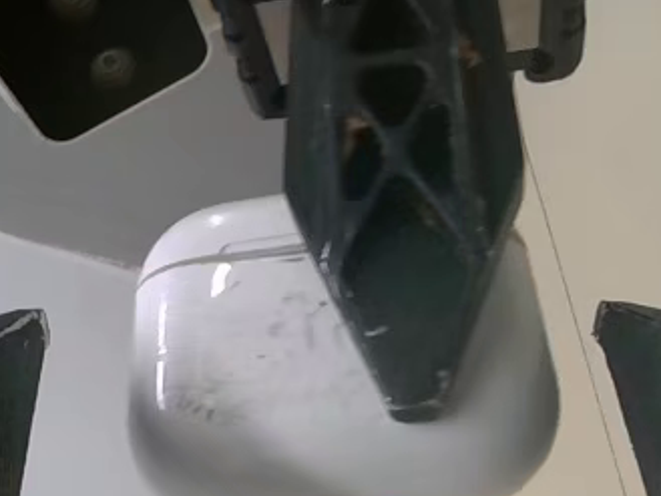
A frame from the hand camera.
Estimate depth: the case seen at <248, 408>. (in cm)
9.0 cm.
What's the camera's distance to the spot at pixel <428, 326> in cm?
8.5 cm.
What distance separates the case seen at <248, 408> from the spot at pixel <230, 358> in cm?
0.7 cm.
